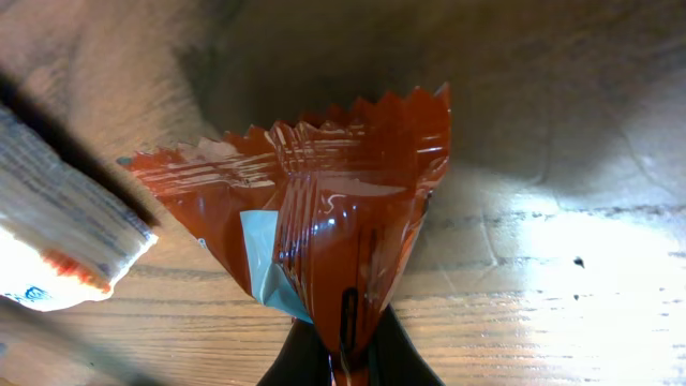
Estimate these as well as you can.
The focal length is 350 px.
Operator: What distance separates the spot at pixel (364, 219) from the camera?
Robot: approx. 6.2 cm
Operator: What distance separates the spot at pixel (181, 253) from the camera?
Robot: approx. 11.5 cm
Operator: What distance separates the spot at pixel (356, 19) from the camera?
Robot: approx. 5.2 cm
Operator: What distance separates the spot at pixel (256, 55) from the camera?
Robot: approx. 6.1 cm
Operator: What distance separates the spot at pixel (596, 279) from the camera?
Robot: approx. 7.1 cm
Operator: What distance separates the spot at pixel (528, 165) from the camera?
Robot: approx. 5.9 cm
